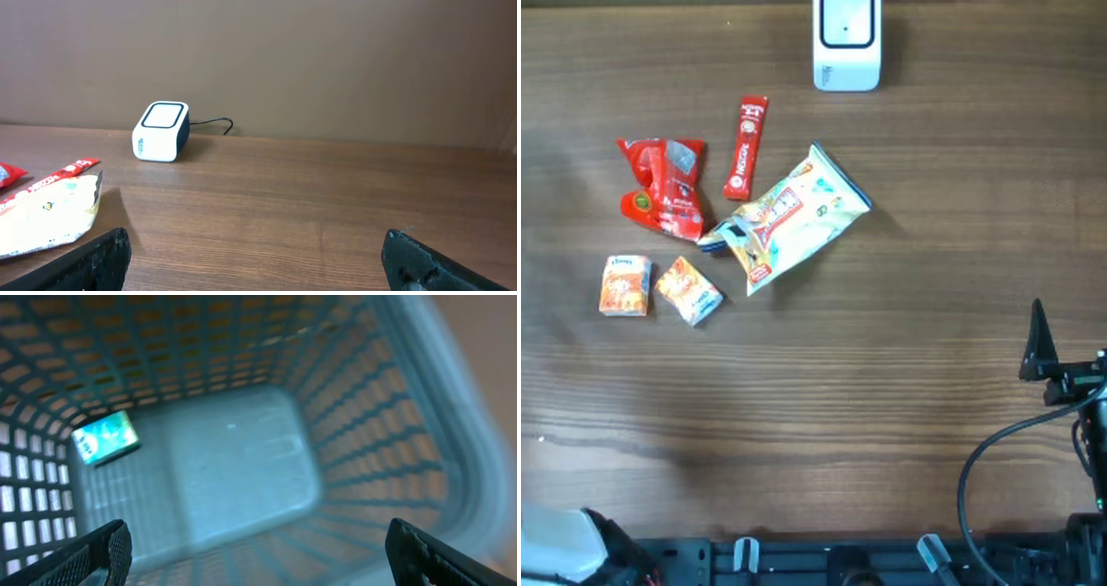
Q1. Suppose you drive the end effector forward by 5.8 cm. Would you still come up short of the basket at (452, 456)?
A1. Yes

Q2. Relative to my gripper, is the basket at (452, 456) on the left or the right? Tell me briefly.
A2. Right.

